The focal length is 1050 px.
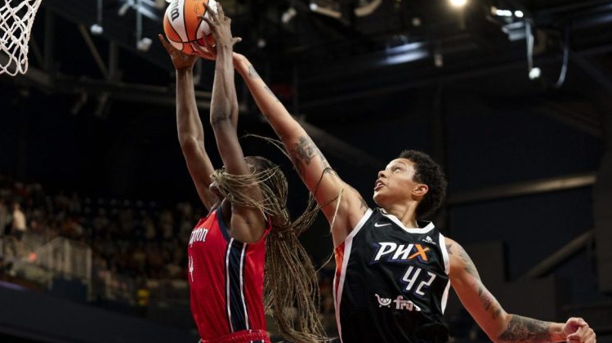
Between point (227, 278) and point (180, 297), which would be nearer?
point (227, 278)

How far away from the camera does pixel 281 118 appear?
192 inches

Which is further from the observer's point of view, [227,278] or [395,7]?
[395,7]

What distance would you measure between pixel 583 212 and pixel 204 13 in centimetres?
1644

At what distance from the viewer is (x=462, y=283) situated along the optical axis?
504 cm

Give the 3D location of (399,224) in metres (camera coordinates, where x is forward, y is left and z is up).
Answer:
(4.89, -0.43, -0.24)

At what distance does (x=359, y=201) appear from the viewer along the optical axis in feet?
16.1

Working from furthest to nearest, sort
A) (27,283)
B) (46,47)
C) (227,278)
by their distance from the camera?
(46,47) → (27,283) → (227,278)

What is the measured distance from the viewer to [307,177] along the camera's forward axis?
492 cm

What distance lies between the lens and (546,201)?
68.8 feet

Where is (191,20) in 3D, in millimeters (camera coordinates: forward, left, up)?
(5448, 592, 784)

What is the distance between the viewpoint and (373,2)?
16.8 metres

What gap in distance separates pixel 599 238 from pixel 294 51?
6.45 m

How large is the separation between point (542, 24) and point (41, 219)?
9.03m

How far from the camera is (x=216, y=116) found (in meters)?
4.97

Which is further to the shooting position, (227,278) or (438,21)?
(438,21)

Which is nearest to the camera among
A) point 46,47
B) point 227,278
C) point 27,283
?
point 227,278

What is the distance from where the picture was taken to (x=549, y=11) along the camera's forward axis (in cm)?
1590

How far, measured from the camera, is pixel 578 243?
793 inches

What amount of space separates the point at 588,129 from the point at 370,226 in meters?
16.5

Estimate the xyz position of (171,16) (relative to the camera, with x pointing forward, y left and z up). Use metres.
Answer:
(5.56, 0.71, 0.82)

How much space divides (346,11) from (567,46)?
356 centimetres

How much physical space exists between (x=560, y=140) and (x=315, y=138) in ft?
16.1
